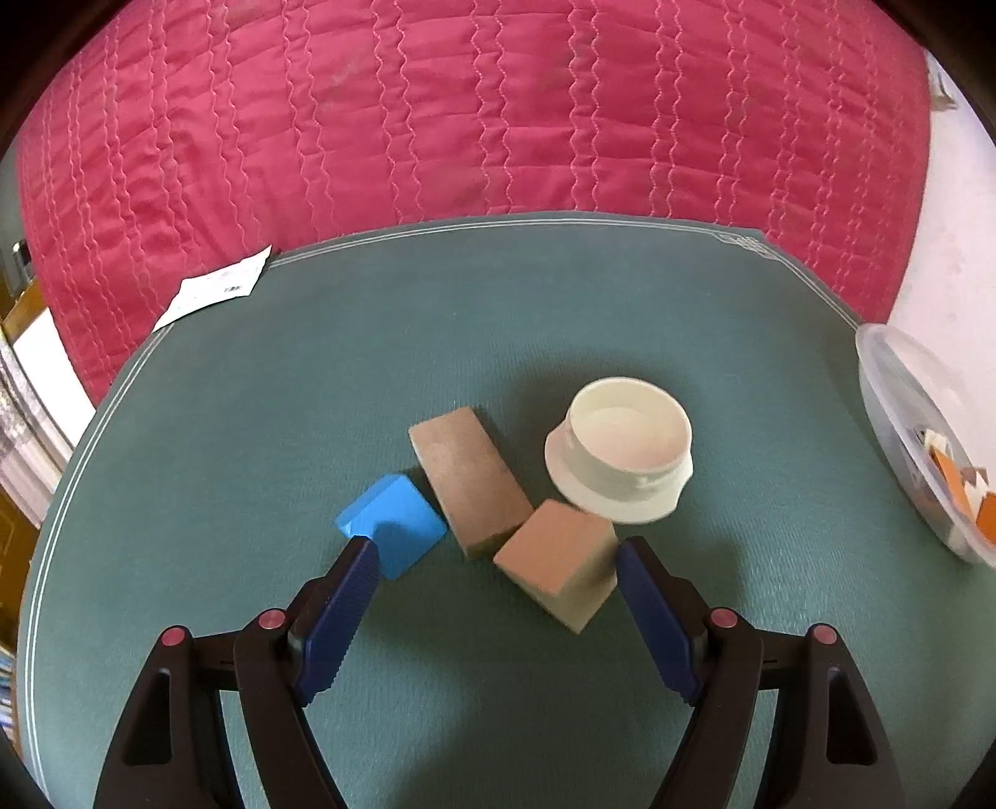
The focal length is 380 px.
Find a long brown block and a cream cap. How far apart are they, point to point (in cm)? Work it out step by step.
Long brown block: at (467, 483), depth: about 13.8 cm
Cream cap: at (623, 458), depth: about 13.2 cm
Offset in the image plane: about 5.6 cm
Depth offset = 13.8 - 13.2 = 0.6 cm
Distance = sqrt(offset in the image plane^2 + depth offset^2) = sqrt(5.6^2 + 0.6^2) = 5.6 cm
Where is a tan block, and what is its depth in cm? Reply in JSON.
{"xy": [558, 561], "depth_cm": 11.0}
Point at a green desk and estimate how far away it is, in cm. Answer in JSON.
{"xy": [262, 399], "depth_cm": 19.7}
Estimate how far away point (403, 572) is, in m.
0.13
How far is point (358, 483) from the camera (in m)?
0.16
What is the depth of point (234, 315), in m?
0.27
